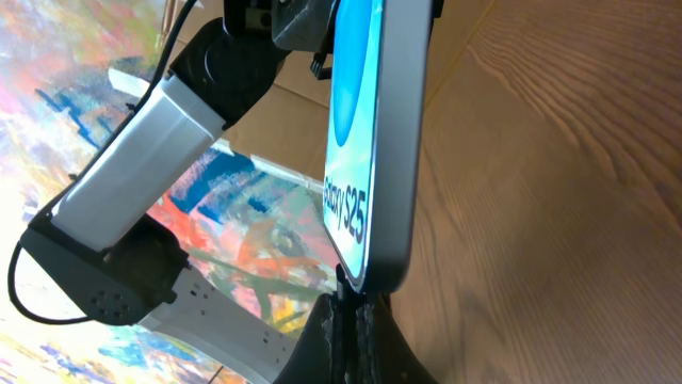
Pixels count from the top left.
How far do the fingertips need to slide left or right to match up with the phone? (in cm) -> Right: 0.7 centimeters.
